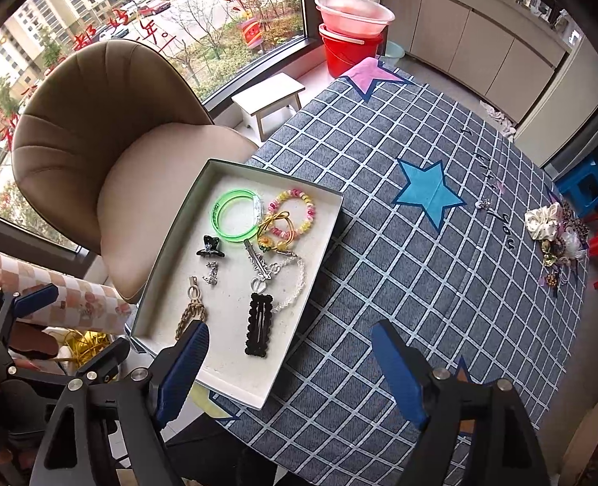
Q1. Would the spot at pixel (179, 277) be more than 680 mm from the camera in this shot?
A1. No

Q2. Assess if the spot at pixel (329, 126) is at a larger distance from the camera than the spot at pixel (121, 125).
A2. No

Q3. How far does the camera sit from the spot at pixel (144, 104)? Tell me briefly.
A3. About 513 mm.

Q4. From where this photo was taken, how far away is the spot at pixel (134, 243)? Answer in a sentence.
A4. That's 487 mm.

Q5. Of the spot at pixel (409, 239) and the spot at pixel (119, 163), which sits deeper in the scene? Answer in a sentence.
A5. I'd go with the spot at pixel (119, 163).

Q6. How far does the spot at pixel (144, 104) sit from the spot at pixel (179, 277)? Tell me briefly.
A6. Looks like 547 mm.

Q7. What's the length of the vector from the spot at pixel (329, 126) to the spot at pixel (409, 239)? Tell me briefly.
A7. Estimated: 233 mm.

